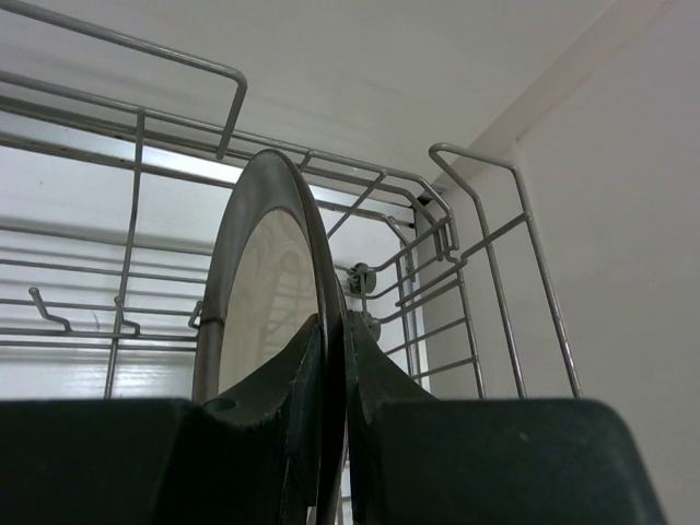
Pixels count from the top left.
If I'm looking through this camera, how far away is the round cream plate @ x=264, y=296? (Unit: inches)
about 9.8 in
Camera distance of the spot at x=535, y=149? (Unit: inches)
about 15.8 in
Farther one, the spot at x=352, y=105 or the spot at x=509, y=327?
the spot at x=352, y=105
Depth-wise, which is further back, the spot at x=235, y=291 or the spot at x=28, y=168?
the spot at x=28, y=168
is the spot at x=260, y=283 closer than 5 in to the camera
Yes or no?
no
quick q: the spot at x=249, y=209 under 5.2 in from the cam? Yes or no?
no
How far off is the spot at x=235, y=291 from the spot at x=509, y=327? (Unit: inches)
about 6.9 in
